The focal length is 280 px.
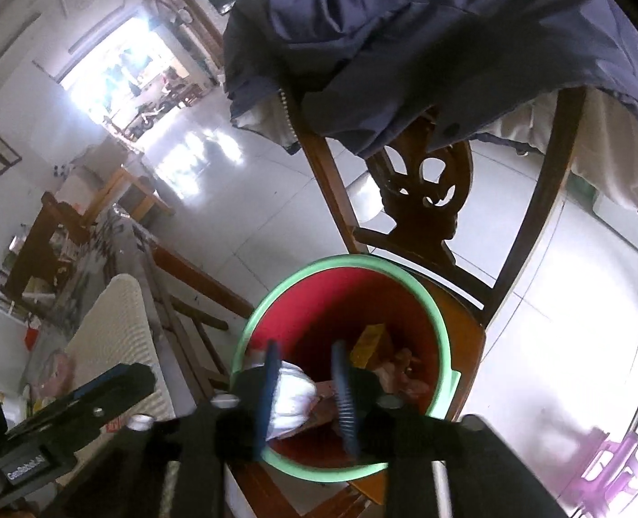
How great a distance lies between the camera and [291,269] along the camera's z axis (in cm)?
122.6

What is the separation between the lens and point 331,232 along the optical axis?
4.109 ft

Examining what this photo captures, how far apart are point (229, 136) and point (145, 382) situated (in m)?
2.637

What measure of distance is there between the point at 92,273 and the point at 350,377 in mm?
649

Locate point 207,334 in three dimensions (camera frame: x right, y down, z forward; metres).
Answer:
(-0.513, 0.344, 1.186)

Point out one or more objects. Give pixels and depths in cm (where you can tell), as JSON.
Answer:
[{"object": "blue jacket", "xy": [439, 42]}, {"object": "striped tablecloth", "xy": [119, 329], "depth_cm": 32.0}]

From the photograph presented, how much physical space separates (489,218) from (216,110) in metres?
3.349

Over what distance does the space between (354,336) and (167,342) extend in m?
0.295

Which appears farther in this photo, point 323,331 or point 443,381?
point 323,331

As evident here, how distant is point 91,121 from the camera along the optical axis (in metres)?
2.285

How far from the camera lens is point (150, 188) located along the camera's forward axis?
181.7 centimetres

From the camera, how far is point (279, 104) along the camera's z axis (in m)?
0.437

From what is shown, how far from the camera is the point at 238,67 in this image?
0.336m

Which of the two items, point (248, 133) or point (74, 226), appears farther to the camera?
point (248, 133)

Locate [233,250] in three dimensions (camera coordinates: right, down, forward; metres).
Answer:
(-0.455, -0.047, 1.451)

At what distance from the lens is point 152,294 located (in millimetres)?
380

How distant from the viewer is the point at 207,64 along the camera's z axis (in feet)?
11.148

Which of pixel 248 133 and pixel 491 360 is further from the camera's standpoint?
pixel 248 133
